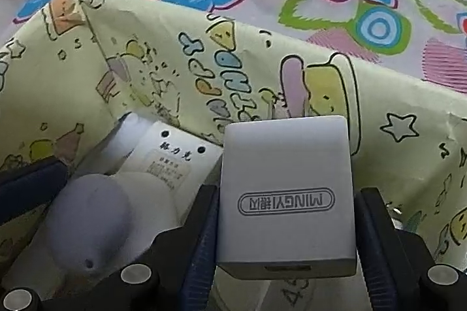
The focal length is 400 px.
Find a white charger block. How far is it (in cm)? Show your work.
Pixel: (286, 187)
Edges: (220, 202), (352, 195)
Span in the image = √((352 - 220)² + (202 - 195)²) = 132 px
Physical span ≈ 3.7 cm
Distance from the camera = focal length · physical span / span in the image = 400 · 3.7 / 132 = 11.2 cm
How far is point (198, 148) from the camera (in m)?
0.193
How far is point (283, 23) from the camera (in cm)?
29.4
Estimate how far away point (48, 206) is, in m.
0.177
